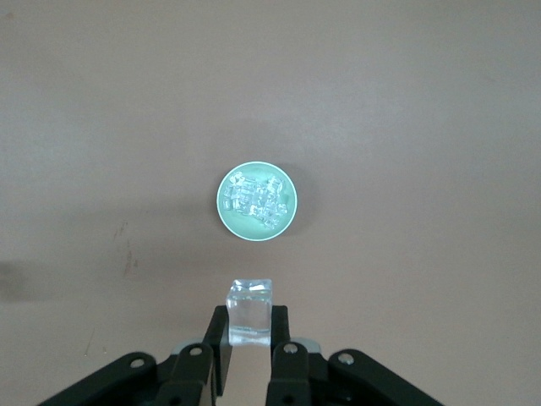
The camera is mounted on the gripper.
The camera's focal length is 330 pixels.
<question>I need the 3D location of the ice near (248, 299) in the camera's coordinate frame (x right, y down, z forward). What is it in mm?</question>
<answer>(-11, 46, 158)</answer>
